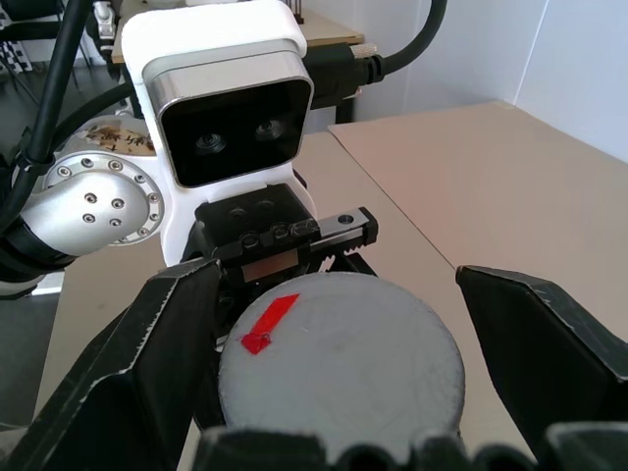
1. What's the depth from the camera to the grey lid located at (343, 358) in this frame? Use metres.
0.083 m
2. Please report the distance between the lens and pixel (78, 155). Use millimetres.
180 mm
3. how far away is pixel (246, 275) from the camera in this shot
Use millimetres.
127 mm
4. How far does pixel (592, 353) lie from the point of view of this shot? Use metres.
0.060 m
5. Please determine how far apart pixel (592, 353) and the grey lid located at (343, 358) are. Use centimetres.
4.4 cm
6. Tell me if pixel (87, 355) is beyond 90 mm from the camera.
No
